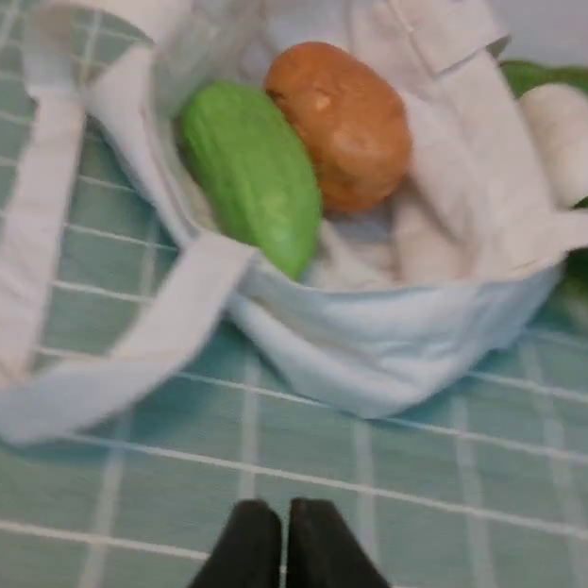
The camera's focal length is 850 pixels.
[INFO] the potato real-world length: 8.6cm
[INFO] the gourd aperture needed: 4.7cm
[INFO] farther of the bag and the potato: the potato
